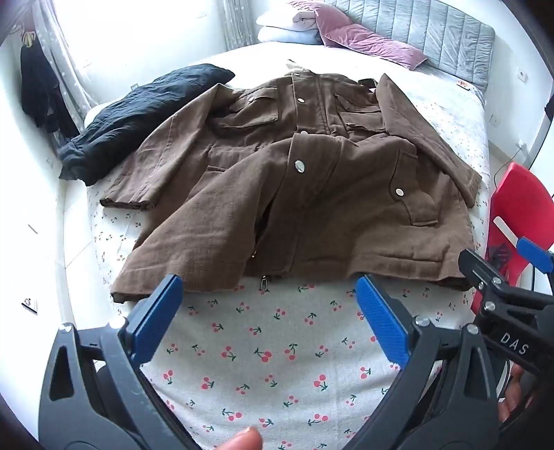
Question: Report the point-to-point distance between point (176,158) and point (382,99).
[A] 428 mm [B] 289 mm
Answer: A

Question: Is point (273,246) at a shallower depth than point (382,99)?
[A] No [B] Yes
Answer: B

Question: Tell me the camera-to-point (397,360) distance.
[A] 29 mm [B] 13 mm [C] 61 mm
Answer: C

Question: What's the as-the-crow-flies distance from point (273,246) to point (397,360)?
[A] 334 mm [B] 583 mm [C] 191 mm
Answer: C

